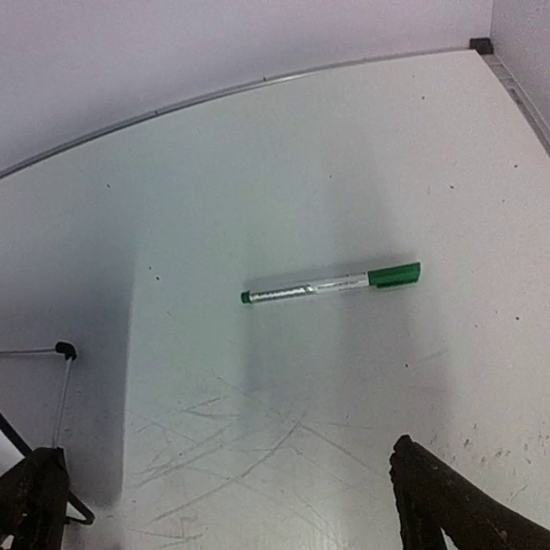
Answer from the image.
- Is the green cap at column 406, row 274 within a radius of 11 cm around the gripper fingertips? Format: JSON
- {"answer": false}
